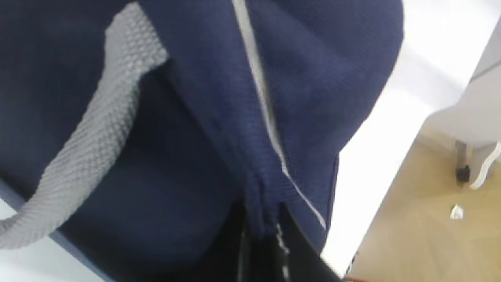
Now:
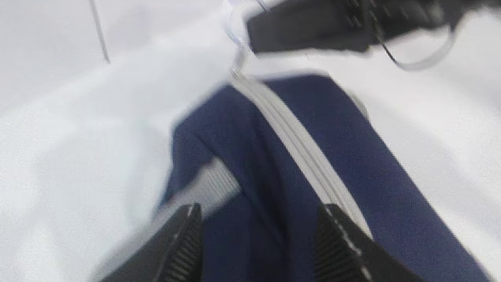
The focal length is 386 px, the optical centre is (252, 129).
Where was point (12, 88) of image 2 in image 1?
out of view
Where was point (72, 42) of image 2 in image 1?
out of view
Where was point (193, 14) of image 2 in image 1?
out of view
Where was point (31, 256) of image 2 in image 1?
out of view
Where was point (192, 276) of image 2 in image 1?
on the gripper
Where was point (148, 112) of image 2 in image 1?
out of view
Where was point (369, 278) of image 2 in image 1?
on the gripper
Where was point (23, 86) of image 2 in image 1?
out of view
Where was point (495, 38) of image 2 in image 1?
out of view
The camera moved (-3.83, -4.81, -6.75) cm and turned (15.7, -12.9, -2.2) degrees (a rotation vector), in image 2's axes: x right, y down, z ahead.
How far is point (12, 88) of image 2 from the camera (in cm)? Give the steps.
In image 1: out of view, so can't triangulate
Estimated depth ≈ 47.3 cm
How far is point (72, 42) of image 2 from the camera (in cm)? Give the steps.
In image 1: out of view, so can't triangulate
Estimated depth ≈ 50.0 cm
